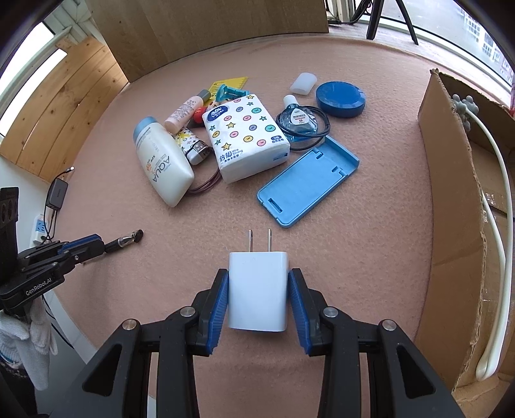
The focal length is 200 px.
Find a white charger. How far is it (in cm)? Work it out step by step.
Pixel: (258, 276)
Edges: (228, 279), (287, 281)
Span in the image = √((287 - 228)² + (281 - 279)²) = 59 px
Physical span ≈ 3.4 cm
Depth = focal length · physical span / span in the image = 200 · 3.4 / 59 = 11.5 cm
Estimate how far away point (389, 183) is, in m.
0.12
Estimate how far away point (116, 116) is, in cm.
31.0
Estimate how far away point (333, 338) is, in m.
0.06
